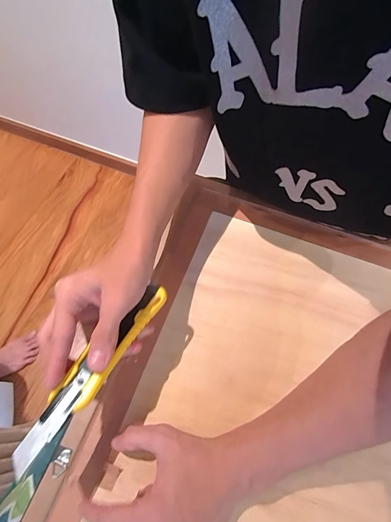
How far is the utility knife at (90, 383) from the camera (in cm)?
26.8
